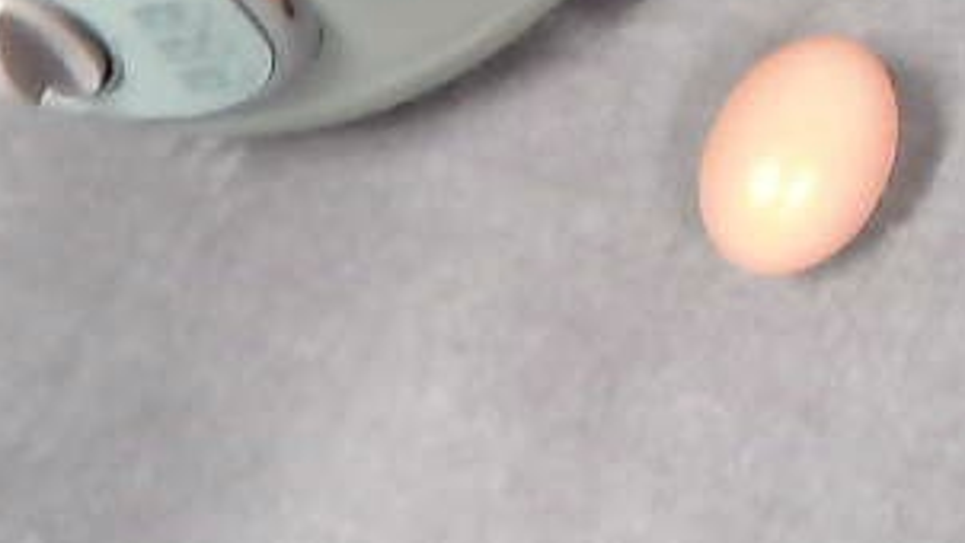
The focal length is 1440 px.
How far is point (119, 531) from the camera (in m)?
0.390
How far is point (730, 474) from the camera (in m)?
0.349
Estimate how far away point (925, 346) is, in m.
0.345
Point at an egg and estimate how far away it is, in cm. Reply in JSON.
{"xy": [803, 142], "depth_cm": 33.3}
